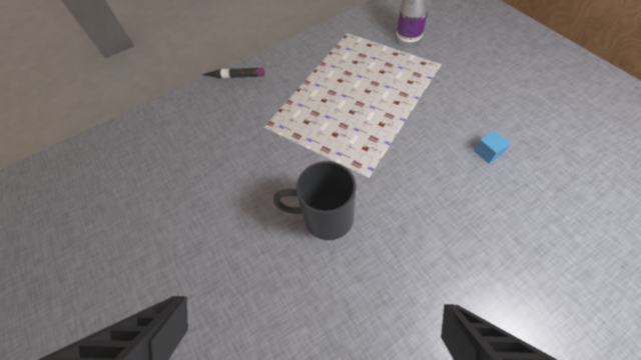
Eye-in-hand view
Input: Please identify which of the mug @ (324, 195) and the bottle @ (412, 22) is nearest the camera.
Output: the mug
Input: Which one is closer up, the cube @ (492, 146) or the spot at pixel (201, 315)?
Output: the spot at pixel (201, 315)
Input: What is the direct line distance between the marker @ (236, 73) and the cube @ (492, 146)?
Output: around 18.7 inches
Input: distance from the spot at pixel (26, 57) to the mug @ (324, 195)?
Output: around 91.3 inches
